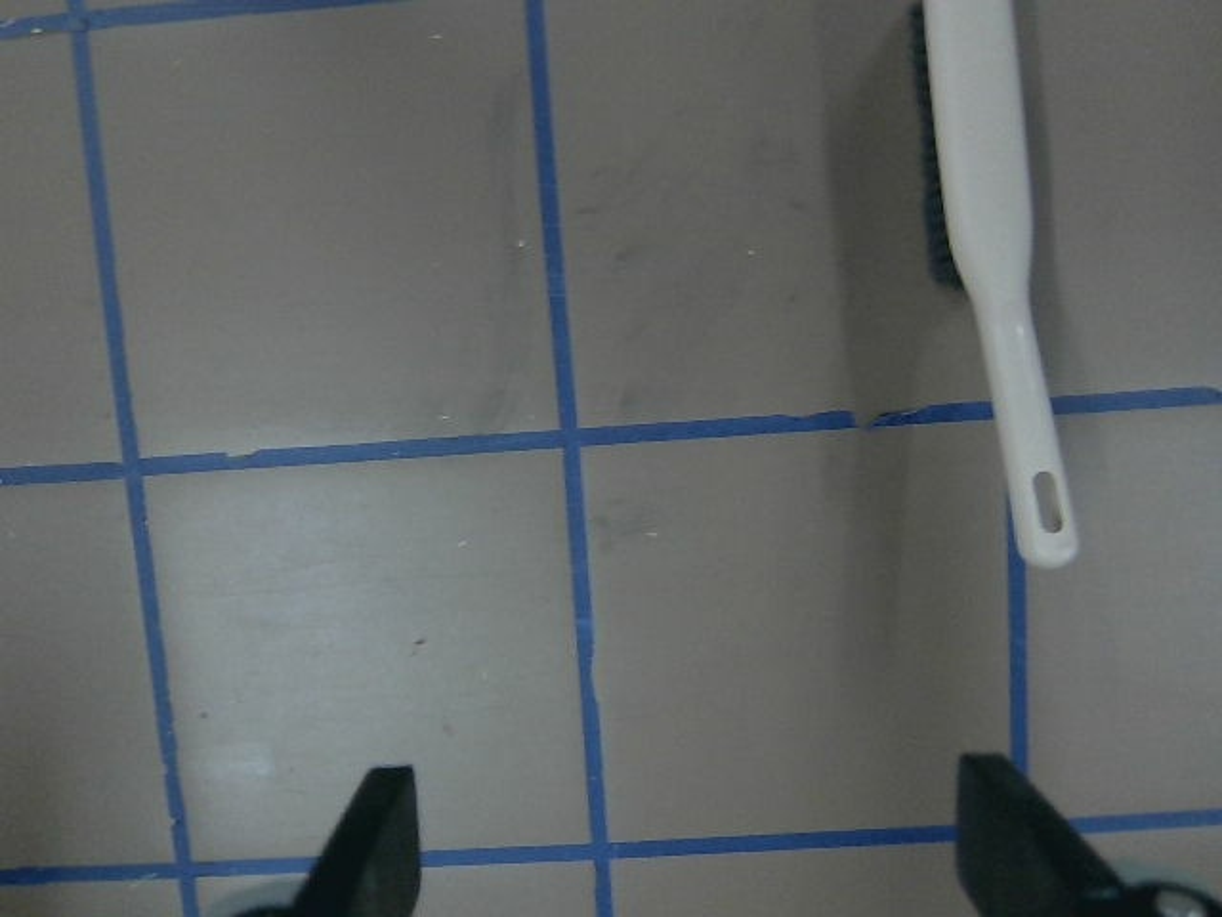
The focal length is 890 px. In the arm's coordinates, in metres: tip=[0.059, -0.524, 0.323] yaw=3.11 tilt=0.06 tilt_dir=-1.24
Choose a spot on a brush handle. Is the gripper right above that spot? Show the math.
Brush handle: at (1045, 530)
Going straight down, the gripper lands at: (656, 539)
Offset right in the image ≈ 0.171 m
Offset up in the image ≈ 0.012 m
Image right, in the arm's axes = (cos(yaw), sin(yaw)) = (cos(3.11), sin(3.11)) = (-1.000, 0.032)
Image up, in the arm's axes = (-sin(yaw), cos(yaw)) = (-0.032, -1.000)
Move = offset right × image right + offset up × image up = 0.171 × (-1.000, 0.032) + 0.012 × (-0.032, -1.000) = (-0.171, -0.007) m
Target = tip + move = (0.059, -0.524) + (-0.171, -0.007) = (-0.112, -0.531) m
Distance to move = √((-0.171)² + (-0.007)²) = 0.171 m
Lined up (within 0.02 m)? 0.171 ≥ 0.02, so no
